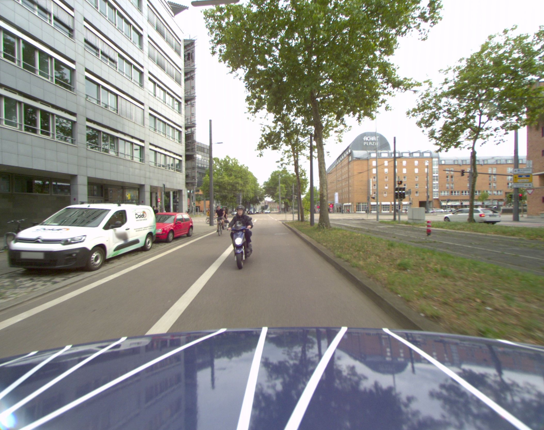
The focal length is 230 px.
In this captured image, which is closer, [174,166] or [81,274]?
[81,274]

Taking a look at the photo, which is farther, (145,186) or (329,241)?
(145,186)

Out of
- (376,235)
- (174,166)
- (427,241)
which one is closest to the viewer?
(427,241)

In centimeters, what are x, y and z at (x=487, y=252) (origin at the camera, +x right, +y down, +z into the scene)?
(769, 132, 867)

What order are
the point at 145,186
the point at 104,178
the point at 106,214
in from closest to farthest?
the point at 106,214 → the point at 104,178 → the point at 145,186

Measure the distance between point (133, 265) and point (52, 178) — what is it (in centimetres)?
1282

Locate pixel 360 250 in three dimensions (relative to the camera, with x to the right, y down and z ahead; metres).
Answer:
(2.84, 1.15, 7.73)

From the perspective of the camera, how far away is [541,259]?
24.3 ft

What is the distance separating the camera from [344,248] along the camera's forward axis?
823 cm

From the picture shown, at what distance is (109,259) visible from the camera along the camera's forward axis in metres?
6.72

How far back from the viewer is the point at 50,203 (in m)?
15.1

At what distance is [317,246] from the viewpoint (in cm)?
900

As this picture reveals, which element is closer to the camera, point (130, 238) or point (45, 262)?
point (45, 262)

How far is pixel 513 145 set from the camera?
28.9 m

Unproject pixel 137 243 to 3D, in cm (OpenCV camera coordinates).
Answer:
(-480, 100, 824)

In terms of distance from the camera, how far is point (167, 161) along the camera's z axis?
2334 cm

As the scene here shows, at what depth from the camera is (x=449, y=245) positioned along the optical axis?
33.1ft

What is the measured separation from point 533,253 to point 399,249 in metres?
4.24

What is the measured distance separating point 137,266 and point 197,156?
73.8ft

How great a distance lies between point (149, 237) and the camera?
30.7 feet

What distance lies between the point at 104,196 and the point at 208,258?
1630cm

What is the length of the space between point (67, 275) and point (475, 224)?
74.6 feet

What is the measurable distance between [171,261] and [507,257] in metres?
10.9
